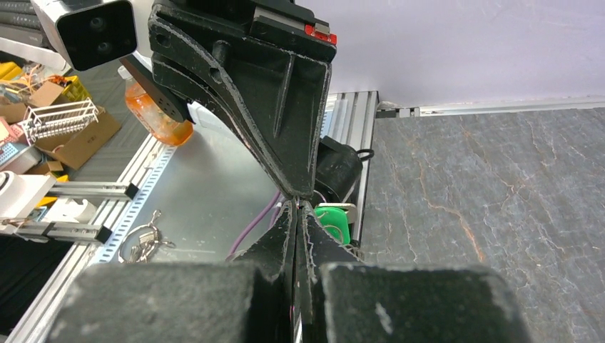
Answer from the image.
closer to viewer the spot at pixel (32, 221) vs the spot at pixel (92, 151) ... The spot at pixel (32, 221).
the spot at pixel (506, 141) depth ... 517 mm.
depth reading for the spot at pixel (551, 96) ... 595 mm.
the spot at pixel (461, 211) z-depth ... 463 mm.
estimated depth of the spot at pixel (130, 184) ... 675 mm.
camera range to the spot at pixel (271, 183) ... 598 mm.
